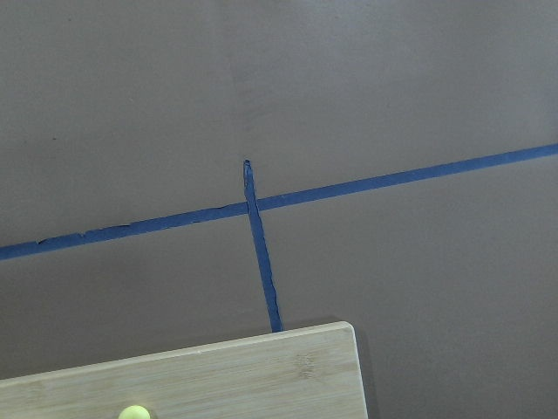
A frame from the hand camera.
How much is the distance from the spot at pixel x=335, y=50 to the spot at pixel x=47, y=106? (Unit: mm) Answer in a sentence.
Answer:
It comes to 242 mm.
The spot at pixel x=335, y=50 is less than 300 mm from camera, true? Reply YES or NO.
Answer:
NO
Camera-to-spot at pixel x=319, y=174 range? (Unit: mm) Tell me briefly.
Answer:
Depth: 342 mm.
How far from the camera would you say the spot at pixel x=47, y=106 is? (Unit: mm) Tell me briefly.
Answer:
Roughly 320 mm from the viewpoint.
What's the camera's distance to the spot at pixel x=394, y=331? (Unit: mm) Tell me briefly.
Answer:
336 mm.
